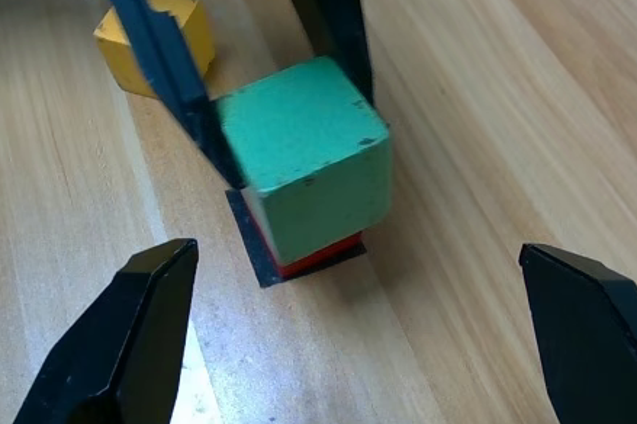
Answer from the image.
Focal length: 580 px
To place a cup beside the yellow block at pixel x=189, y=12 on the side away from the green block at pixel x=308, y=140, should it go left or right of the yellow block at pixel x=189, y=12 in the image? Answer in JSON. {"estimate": "left"}
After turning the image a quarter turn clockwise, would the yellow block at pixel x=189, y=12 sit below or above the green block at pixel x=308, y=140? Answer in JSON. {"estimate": "above"}
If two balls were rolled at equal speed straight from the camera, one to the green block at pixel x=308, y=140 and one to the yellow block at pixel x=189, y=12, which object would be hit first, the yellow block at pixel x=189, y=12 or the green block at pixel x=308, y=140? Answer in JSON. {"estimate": "the green block"}
